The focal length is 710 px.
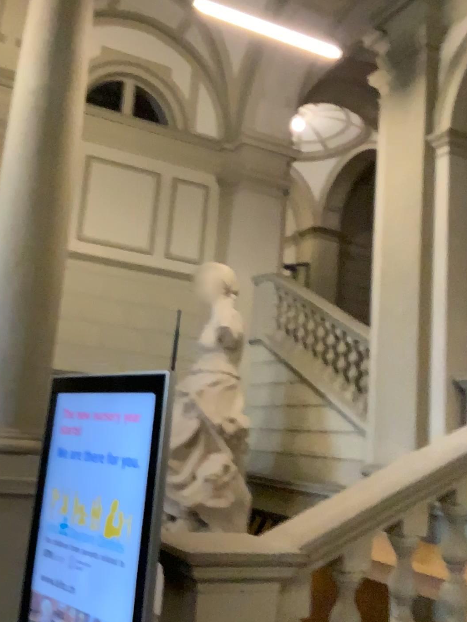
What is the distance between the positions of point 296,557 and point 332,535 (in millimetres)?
179

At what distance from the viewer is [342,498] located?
2638 mm

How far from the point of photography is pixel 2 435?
449 cm

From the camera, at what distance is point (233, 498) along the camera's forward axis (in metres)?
2.68

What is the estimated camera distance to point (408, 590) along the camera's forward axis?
2.78 meters

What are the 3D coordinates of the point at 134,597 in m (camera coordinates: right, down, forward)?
(-0.29, 0.83, 2.08)

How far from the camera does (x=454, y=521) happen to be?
2916mm

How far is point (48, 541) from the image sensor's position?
2534 mm

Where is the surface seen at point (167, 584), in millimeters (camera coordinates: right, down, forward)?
(-213, 882, 2318)

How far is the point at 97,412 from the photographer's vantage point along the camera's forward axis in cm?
241

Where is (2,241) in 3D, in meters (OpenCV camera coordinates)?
(-1.54, -0.46, 4.71)

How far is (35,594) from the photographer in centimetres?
253

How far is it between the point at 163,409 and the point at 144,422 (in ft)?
0.28

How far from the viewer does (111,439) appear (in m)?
2.33
